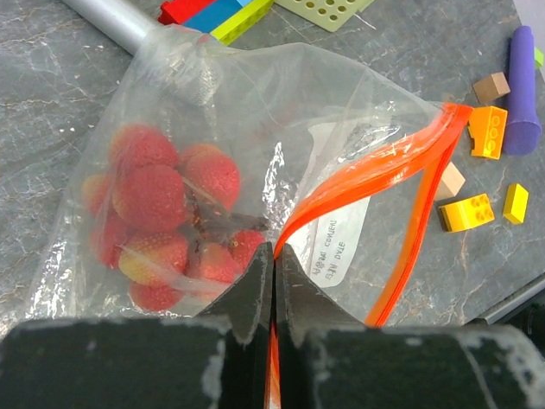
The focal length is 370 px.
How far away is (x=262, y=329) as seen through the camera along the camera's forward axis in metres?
0.07

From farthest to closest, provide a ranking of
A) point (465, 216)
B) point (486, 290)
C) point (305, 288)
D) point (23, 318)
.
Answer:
1. point (486, 290)
2. point (465, 216)
3. point (23, 318)
4. point (305, 288)

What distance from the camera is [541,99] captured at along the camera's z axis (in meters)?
0.60

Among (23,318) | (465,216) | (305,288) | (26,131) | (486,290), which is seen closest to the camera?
(305,288)

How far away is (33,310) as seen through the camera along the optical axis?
25.5 centimetres

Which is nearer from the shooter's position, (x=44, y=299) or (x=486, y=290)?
(x=44, y=299)

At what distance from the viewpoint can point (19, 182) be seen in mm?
268

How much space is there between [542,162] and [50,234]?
645mm

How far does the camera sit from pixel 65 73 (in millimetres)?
296

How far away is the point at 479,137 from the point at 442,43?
14.3cm

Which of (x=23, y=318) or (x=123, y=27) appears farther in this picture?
(x=123, y=27)

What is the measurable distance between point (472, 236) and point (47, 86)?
46.8cm

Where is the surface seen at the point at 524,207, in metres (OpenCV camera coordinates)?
(0.340, 0.005, 0.492)

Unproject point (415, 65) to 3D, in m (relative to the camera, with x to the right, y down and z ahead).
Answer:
(0.185, -0.179, 0.476)

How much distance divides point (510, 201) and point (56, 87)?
0.53 meters

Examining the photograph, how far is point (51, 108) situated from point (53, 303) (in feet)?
0.48

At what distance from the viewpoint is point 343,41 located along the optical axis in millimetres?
431

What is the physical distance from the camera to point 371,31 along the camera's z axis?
454 millimetres

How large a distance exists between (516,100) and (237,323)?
581mm

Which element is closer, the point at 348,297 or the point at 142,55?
the point at 142,55

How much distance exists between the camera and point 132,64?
29.8cm

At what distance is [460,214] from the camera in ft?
1.34

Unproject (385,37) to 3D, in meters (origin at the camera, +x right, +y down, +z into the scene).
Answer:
(0.142, -0.209, 0.463)
